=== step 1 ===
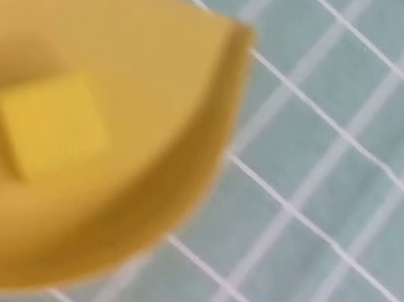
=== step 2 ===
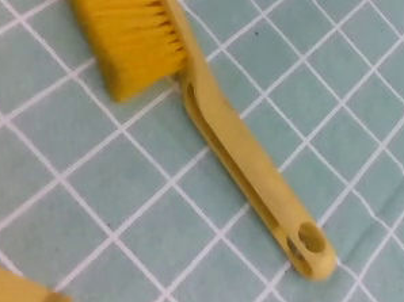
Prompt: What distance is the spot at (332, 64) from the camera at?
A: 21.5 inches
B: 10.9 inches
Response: A: 21.5 inches

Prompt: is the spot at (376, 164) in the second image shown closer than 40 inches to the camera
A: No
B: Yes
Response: B: Yes

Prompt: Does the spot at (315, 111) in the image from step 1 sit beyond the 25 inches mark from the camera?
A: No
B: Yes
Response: A: No

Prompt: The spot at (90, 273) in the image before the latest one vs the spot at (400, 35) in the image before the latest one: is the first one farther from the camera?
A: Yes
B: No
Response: B: No

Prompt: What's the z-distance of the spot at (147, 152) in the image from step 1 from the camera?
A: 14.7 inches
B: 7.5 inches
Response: A: 14.7 inches

